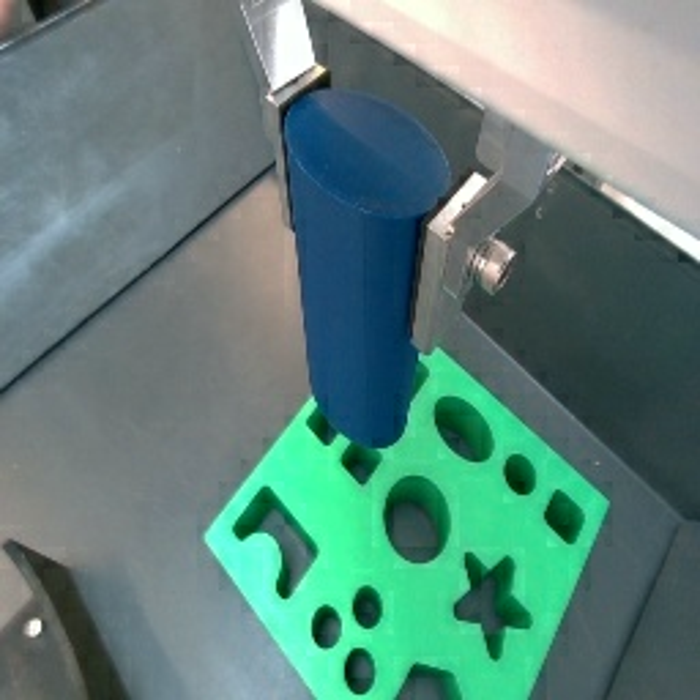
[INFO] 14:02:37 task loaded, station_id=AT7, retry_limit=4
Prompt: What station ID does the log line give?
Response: AT7

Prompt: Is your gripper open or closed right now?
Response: It's closed around an object, with the jaws held apart by it.

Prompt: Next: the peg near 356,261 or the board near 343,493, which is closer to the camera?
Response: In the comparison between the peg near 356,261 and the board near 343,493, the closer to the camera is the peg.

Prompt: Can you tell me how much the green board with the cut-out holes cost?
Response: I can't tell what it cost from a photo.

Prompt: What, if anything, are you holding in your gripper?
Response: I'm holding a dark blue piece shaped like an oval cylinder.

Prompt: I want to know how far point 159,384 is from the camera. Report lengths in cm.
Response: Relative to the camera, point 159,384 sits at a depth of 44 centimeters.

